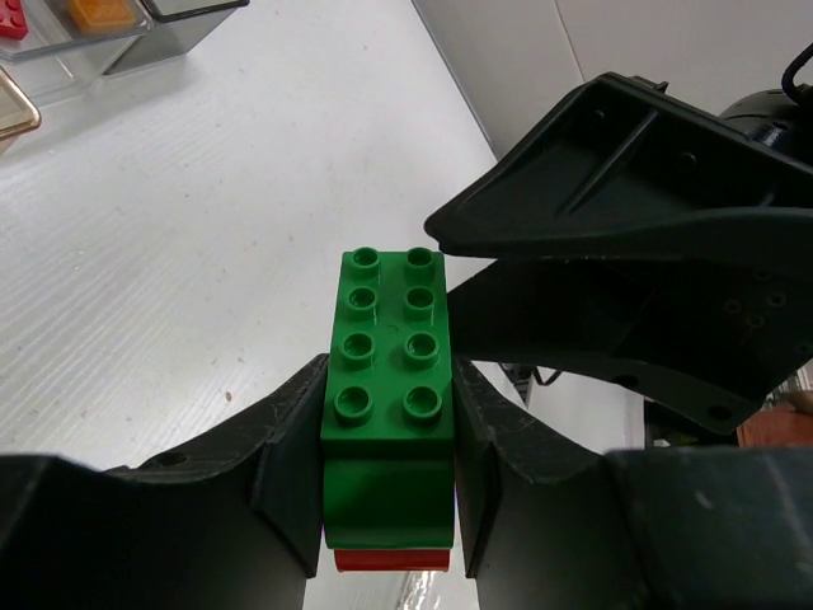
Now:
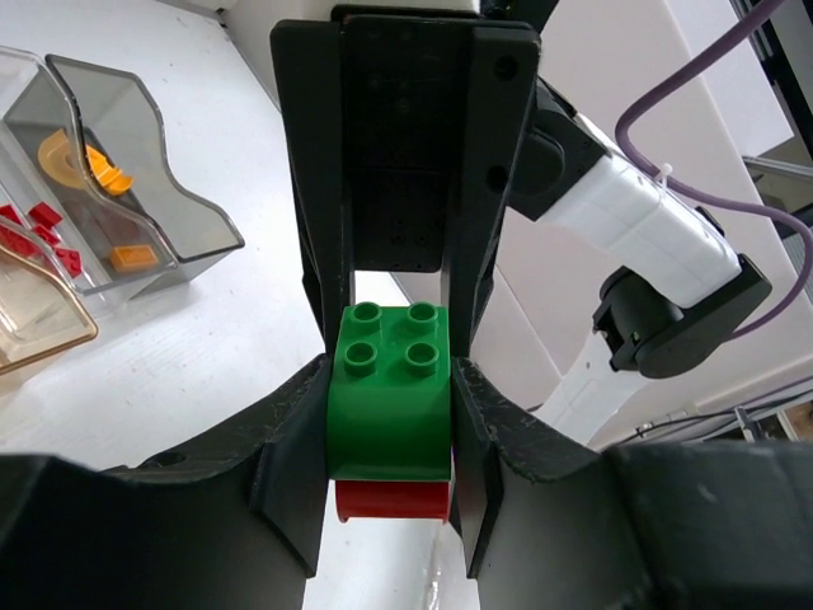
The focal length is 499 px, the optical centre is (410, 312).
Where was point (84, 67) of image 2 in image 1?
out of view
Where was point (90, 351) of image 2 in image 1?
[60, 143]
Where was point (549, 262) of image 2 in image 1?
[641, 52]
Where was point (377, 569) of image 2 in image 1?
hidden
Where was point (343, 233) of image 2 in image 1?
moved
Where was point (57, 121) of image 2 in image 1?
out of view
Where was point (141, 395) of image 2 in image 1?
[135, 201]
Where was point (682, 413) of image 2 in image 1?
hidden
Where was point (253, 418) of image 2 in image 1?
on the gripper
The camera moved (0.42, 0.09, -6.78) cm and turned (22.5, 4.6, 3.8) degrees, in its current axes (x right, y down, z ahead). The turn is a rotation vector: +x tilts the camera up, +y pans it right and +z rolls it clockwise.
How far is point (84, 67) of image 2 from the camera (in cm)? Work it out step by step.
Same point in image 1: out of view, so can't triangulate
Estimated depth: about 34.7 cm
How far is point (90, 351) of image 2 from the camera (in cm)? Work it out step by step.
Same point in image 1: (60, 143)
Lens distortion: small
With the camera's turn undone = (60, 143) rotated by (-22.5, -4.6, -3.8) degrees = (10, 366)
Shift in x = 10 - 90 = -80 px
Pixels from centre = 10 - 410 = -400 px
Depth = (focal length * move right - pixels from centre * move ahead) / shift = (499 * 0.42 - (-400) * (-6.78)) / (-80) = (209.58 - 2712) / (-80) = -2502.42 / (-80) = 31.3 cm
